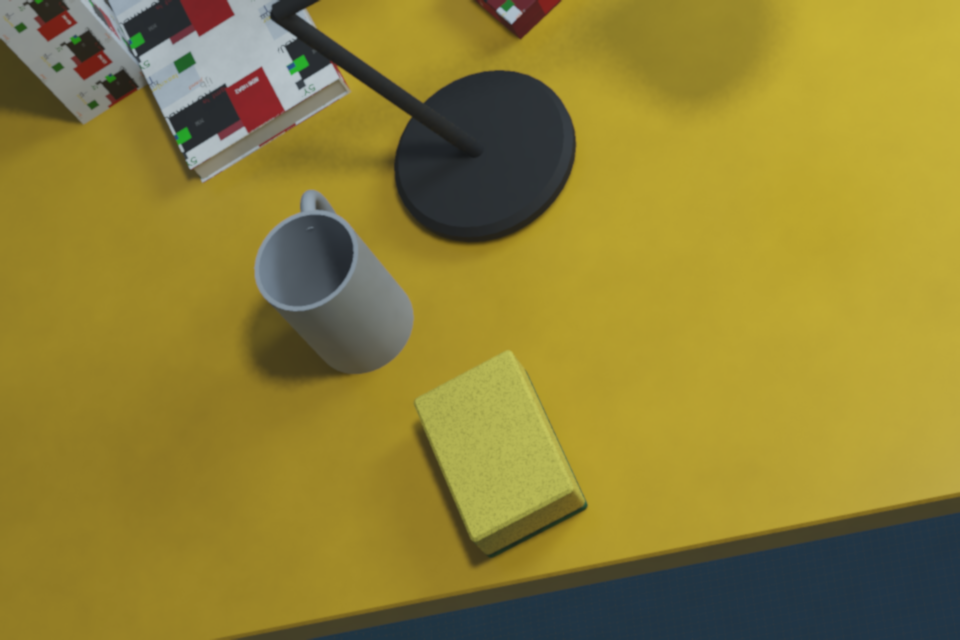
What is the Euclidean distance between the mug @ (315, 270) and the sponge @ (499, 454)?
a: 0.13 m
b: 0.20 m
b
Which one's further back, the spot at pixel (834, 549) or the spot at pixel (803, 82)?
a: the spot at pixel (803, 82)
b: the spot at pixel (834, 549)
b
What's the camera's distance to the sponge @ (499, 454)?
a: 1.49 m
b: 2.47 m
a
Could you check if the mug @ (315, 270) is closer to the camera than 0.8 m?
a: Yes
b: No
b
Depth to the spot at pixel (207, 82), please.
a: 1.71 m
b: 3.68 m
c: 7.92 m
a
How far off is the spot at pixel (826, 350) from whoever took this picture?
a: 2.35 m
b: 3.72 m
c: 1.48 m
c
